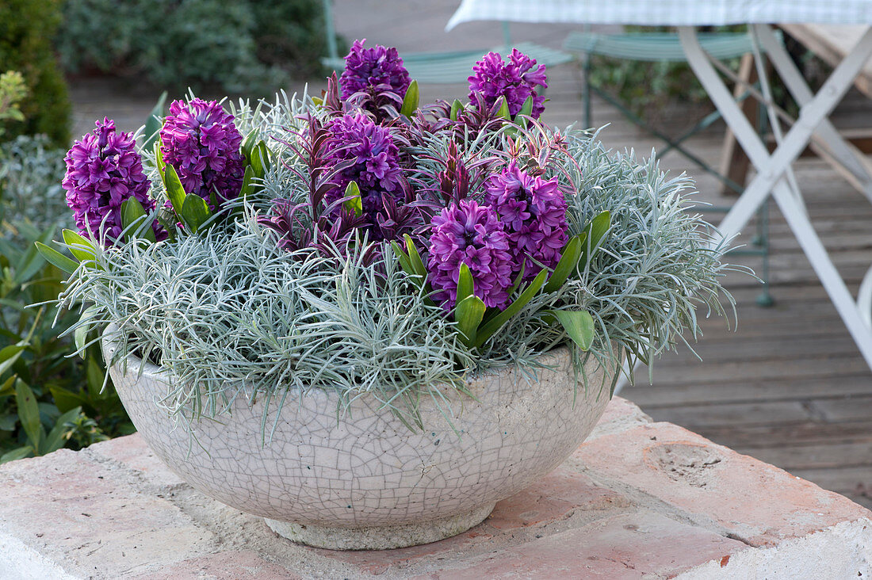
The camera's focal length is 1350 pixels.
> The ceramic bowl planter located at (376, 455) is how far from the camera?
98.2 cm
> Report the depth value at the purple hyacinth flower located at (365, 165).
103.4 cm
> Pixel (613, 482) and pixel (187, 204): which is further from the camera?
Pixel (613, 482)
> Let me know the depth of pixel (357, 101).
116.5 cm
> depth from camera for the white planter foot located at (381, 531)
112.3 cm
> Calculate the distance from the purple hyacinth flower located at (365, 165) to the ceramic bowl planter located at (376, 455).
22.2 cm
